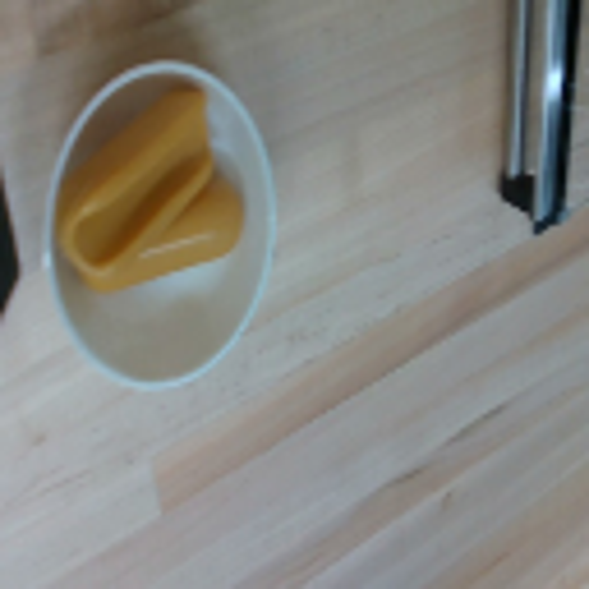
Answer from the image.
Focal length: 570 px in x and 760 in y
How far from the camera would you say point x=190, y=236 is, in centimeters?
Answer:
28.2 centimeters
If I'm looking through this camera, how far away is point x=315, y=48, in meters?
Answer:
0.328 meters
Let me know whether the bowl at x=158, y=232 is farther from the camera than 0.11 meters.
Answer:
yes
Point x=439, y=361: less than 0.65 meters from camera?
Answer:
yes
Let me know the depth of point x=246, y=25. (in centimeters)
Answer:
30.6 centimeters
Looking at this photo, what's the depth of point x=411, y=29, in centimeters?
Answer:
35.5 centimeters
